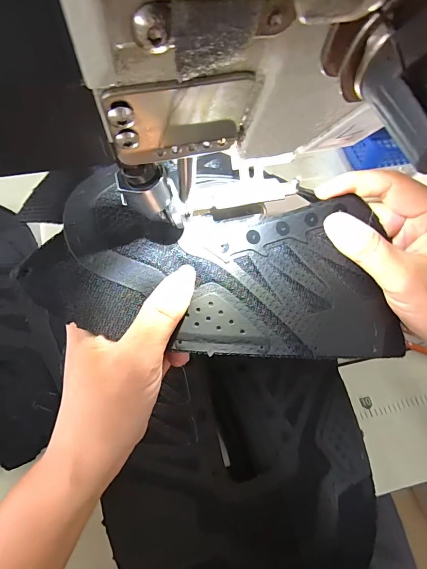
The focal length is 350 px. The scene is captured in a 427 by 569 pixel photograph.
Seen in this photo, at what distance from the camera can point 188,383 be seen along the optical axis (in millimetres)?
255

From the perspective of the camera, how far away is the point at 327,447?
0.841ft

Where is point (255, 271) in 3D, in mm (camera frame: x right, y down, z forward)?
(24, -7, 196)

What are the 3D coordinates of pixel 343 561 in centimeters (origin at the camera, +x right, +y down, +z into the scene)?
(8.7, 18.6, 23.3)

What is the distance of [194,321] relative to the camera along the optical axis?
0.607 feet

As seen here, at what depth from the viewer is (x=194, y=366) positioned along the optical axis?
0.259 m

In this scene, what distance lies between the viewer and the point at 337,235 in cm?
20.3

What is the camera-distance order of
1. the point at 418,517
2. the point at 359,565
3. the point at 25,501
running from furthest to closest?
the point at 418,517
the point at 359,565
the point at 25,501

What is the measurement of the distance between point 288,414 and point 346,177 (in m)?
0.173

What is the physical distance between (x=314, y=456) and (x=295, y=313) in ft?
0.415

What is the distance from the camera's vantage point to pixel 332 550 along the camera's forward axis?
23.3 cm

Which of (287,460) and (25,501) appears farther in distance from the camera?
(287,460)

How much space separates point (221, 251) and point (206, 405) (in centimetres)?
12.2

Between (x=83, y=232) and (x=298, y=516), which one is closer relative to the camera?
(x=83, y=232)

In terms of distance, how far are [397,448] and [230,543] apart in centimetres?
18.6

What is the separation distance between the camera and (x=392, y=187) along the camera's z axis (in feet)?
0.652

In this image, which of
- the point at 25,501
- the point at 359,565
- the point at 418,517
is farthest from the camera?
the point at 418,517

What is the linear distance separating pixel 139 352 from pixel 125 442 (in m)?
0.048

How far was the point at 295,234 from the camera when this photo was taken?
206mm

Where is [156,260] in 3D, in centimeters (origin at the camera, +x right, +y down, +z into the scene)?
(-3.1, -1.3, 19.0)

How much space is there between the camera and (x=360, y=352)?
203mm

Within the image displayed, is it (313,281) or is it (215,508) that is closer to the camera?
(313,281)

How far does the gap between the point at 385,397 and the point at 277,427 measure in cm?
14.7
